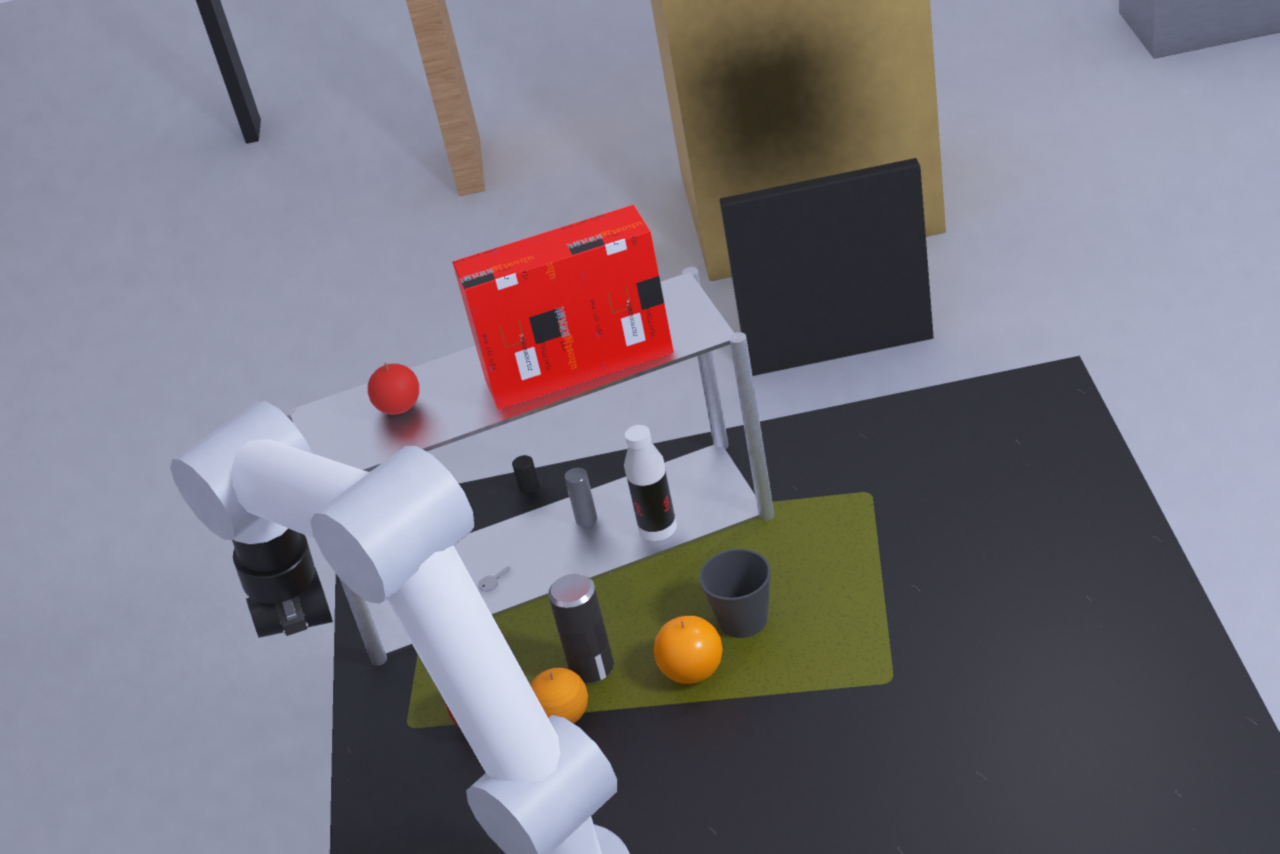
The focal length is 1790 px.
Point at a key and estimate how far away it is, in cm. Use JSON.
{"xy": [491, 580], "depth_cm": 222.6}
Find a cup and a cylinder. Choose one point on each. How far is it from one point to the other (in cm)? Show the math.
Cup: at (738, 591), depth ≈ 212.7 cm
Cylinder: at (580, 497), depth ≈ 224.7 cm
Offset across the image ≈ 21.9 cm
Depth offset = 224.7 - 212.7 = 12.0 cm
Straight-line distance = sqrt(offset across the image^2 + depth offset^2) = sqrt(21.9^2 + 12.0^2) = 25.0 cm
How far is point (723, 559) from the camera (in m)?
2.102
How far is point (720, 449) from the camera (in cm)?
235.3
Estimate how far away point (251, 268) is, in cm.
469.4
